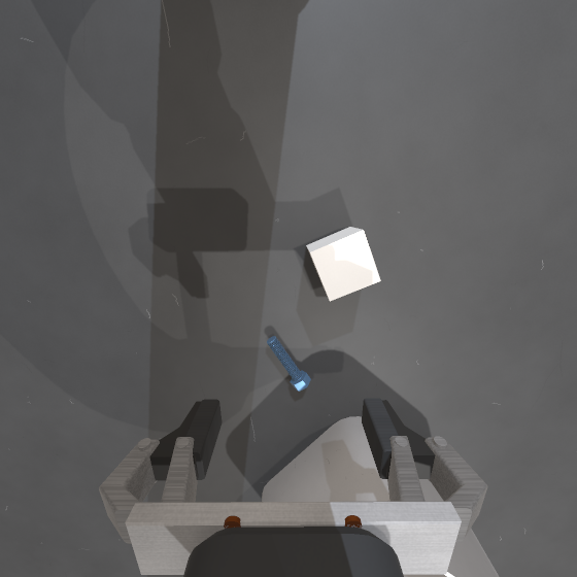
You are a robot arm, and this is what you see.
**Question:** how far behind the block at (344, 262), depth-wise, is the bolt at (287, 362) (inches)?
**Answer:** 1.7 inches

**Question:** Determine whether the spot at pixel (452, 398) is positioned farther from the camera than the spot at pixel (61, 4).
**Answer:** Yes

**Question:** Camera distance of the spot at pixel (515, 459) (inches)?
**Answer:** 8.6 inches

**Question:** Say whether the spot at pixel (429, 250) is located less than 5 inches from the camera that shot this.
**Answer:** No

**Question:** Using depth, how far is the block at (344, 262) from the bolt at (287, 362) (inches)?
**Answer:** 3.3 inches

